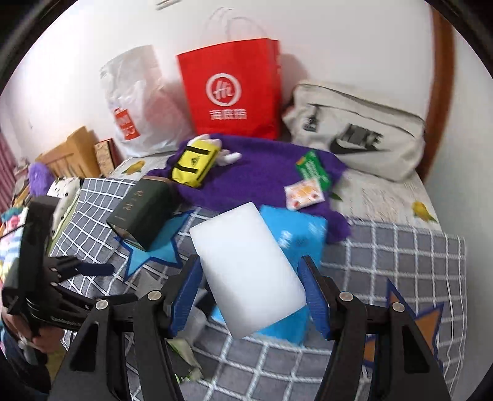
Planning a pinch grasp on the white foam block located at <255, 287>: how wide is it?
a. 1.9 inches
b. 1.3 inches
c. 0.6 inches
d. 0.9 inches

a. 1.9 inches

Range to the purple plush blanket located at <266, 167>?
a. 38.2 inches
b. 9.9 inches
c. 24.4 inches
d. 15.6 inches

d. 15.6 inches

Ranking the white soft toy located at <225, 158> and the dark green box located at <141, 215> by distance from the camera, which comes out farther?
a. the white soft toy
b. the dark green box

a. the white soft toy

Looking at this photo, is the blue package located at <300, 234> or the white foam block located at <255, 287> farther from where the picture was taken?
a. the white foam block
b. the blue package

b. the blue package

Distance of the white soft toy located at <225, 158> relative to the dark green box located at <141, 215>?
a. 8.4 inches
b. 48.1 inches
c. 26.9 inches
d. 15.0 inches

a. 8.4 inches

Could you work out the distance between the white foam block located at <255, 287> and the purple plush blanket located at <266, 167>?
a. 3.4 inches
b. 12.8 inches
c. 24.9 inches
d. 6.6 inches

b. 12.8 inches

